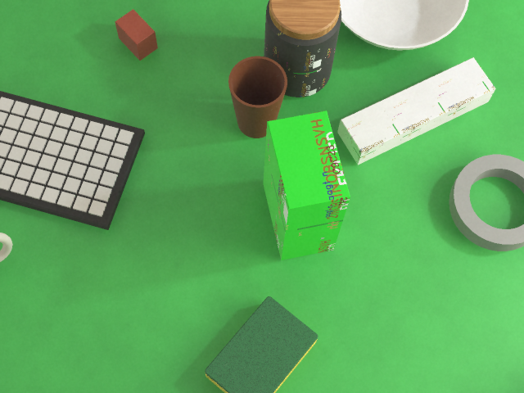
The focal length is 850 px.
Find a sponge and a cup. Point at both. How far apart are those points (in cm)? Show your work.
Sponge: pixel (262, 351), depth ~ 90.8 cm
Cup: pixel (257, 89), depth ~ 101.6 cm
Difference in the image plane ~ 29.3 cm
Depth difference = 101.6 - 90.8 = 10.8 cm
Distance = sqrt(difference in the image plane**2 + depth difference**2) = sqrt(29.3**2 + 10.8**2) = 31.2 cm
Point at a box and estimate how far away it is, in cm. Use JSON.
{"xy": [304, 184], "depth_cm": 83.4}
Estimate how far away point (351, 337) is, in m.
0.942
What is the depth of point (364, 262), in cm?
97.6
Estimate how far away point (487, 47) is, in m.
1.090
